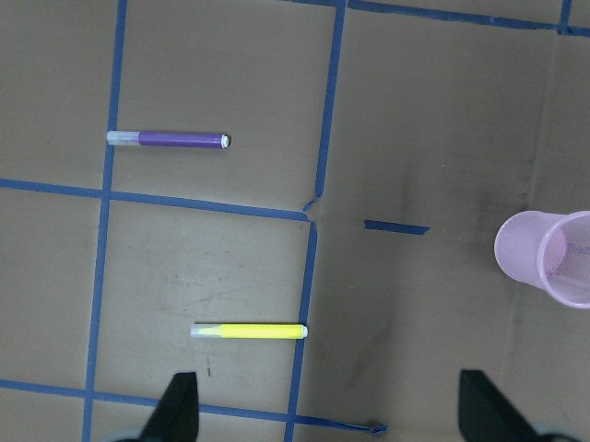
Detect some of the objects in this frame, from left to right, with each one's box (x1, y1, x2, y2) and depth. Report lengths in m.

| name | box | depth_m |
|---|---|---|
| purple marker | [107, 131, 230, 149] | 0.469 |
| yellow marker | [191, 323, 308, 339] | 0.486 |
| pink plastic cup | [494, 211, 590, 308] | 0.480 |

